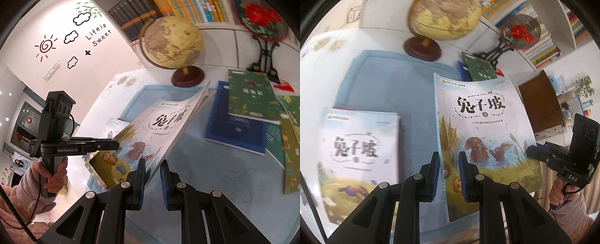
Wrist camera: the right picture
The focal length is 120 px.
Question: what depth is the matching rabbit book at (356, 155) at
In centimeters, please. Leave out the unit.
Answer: 13.2

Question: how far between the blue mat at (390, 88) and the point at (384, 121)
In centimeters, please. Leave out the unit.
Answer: 9.5

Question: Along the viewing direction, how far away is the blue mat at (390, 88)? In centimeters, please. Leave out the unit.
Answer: 22.2

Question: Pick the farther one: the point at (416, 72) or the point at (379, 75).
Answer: point at (416, 72)

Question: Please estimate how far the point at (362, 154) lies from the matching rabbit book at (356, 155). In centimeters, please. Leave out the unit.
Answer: 1.3

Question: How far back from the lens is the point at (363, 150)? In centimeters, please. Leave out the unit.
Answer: 14.0

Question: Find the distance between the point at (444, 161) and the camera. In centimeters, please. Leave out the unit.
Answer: 12.7

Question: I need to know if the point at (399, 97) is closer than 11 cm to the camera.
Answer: No

